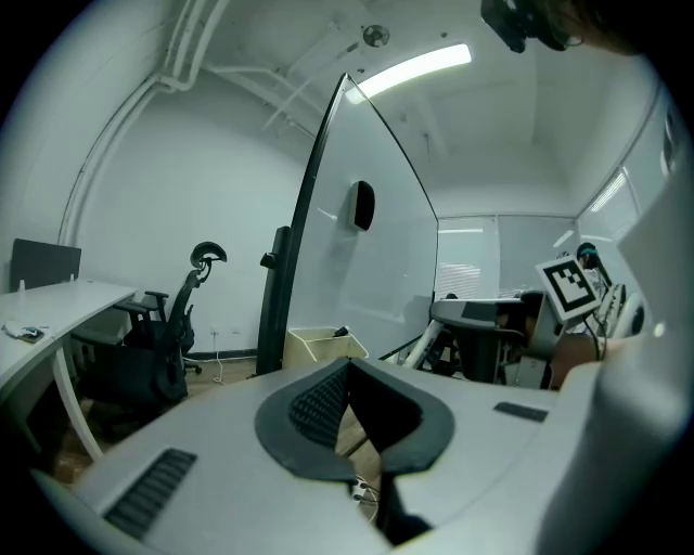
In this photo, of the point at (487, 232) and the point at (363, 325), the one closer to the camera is the point at (363, 325).
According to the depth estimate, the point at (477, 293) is 188 cm from the camera.
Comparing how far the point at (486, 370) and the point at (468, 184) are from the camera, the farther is the point at (468, 184).
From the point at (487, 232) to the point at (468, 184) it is 88 cm.
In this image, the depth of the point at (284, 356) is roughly 26 cm.
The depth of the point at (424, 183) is 259 cm.
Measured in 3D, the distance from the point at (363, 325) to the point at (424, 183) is 314 cm.
